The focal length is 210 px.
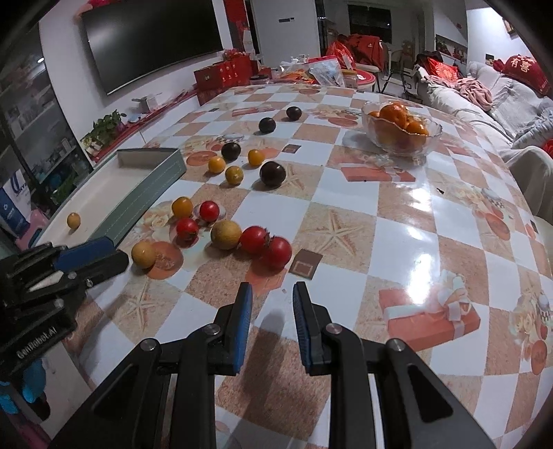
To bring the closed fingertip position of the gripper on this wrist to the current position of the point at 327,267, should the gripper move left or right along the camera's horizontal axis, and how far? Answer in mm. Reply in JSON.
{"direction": "right", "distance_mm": 41}

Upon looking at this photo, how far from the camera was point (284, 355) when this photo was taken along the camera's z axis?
12.1 centimetres

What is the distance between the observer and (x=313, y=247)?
0.169m

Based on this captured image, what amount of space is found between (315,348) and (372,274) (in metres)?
0.100

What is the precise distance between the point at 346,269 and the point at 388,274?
0.035m

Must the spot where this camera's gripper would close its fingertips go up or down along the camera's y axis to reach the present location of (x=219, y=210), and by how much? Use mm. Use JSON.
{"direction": "up", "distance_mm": 61}

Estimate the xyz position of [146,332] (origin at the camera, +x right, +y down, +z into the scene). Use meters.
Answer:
(-0.100, 0.077, 0.136)

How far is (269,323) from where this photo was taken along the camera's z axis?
0.447 ft

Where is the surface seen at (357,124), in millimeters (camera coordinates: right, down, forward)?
(146, -191, 305)

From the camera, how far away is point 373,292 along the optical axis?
0.453 feet

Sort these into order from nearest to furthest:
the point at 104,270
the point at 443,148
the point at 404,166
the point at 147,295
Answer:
the point at 104,270 → the point at 147,295 → the point at 404,166 → the point at 443,148

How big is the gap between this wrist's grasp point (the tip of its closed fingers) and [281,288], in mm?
23

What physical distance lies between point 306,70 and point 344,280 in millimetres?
1088

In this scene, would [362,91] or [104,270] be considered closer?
[104,270]

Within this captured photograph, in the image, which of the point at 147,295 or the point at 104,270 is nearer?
the point at 104,270

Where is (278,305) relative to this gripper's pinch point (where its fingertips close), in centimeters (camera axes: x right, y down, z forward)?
(0.4, 1.2, 1.5)

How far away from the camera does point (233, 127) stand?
343 millimetres

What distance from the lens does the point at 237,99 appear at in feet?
1.543

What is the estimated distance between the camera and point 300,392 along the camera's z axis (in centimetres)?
10.4

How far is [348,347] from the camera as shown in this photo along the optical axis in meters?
0.063

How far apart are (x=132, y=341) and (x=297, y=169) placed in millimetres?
242

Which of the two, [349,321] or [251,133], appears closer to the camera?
[349,321]

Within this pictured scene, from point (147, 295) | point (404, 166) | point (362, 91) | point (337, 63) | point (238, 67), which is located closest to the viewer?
point (147, 295)

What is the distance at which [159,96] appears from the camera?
1.685 metres

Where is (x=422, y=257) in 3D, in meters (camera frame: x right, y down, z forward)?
(0.128, 0.018, 0.146)

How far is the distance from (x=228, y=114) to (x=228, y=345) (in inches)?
17.90

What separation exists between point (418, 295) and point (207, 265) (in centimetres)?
17.1
